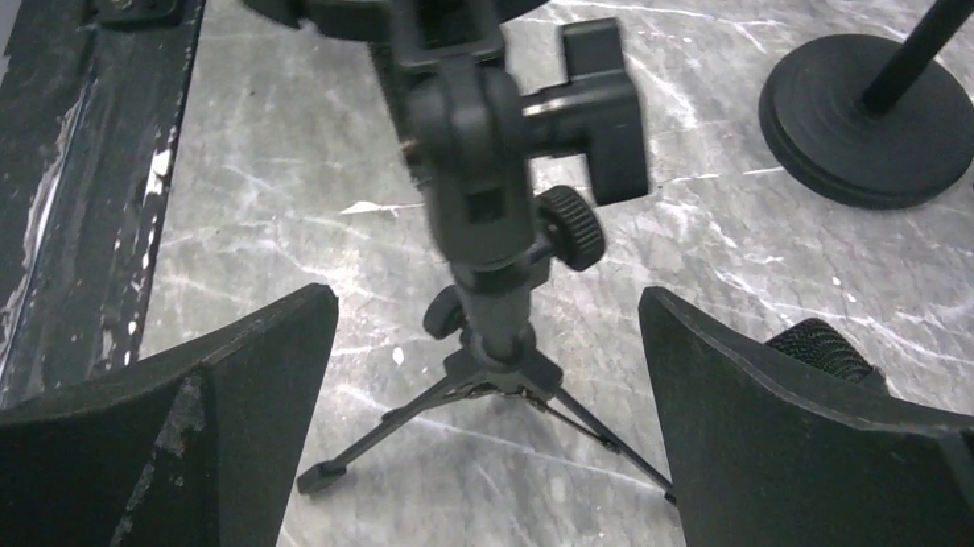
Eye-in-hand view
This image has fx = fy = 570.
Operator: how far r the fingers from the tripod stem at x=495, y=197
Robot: approx. 2.6 in
